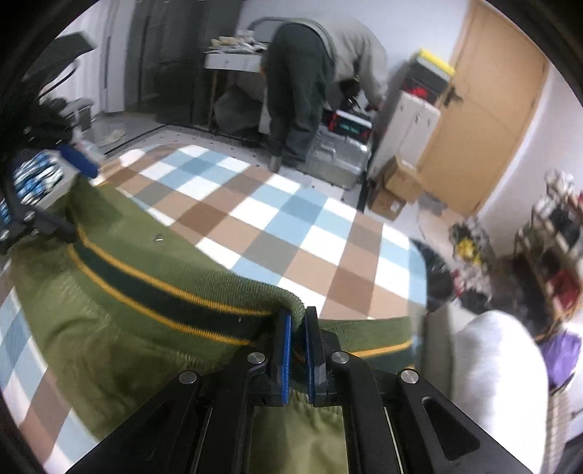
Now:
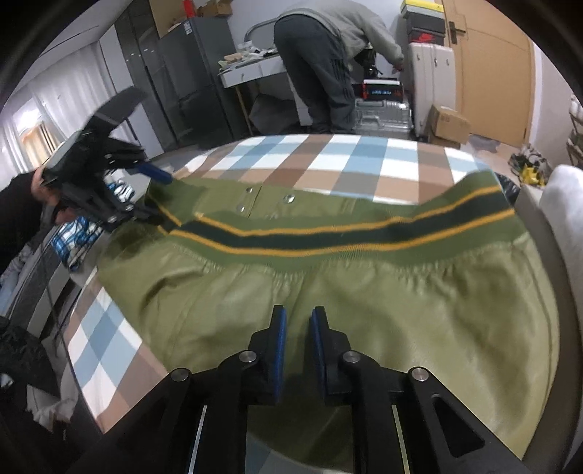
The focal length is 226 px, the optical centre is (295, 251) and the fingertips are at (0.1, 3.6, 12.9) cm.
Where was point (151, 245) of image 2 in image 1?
[57, 271]
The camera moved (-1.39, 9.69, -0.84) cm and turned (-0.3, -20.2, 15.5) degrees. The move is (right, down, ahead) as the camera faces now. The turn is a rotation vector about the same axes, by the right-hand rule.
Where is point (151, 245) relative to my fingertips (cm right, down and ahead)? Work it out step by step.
In image 1: (57, 271)
Lens distortion: too large to triangulate
Depth ≈ 21.4 cm
Right of the camera ≈ -16.0 cm
Down from the camera ≈ -0.6 cm
Offset = (right, down, depth) − fingertips = (-16.0, -0.6, 21.4) − (0.1, 3.6, 12.9) = (-16.1, -4.2, 8.5) cm
Would the fingertips close on that exact spot? no
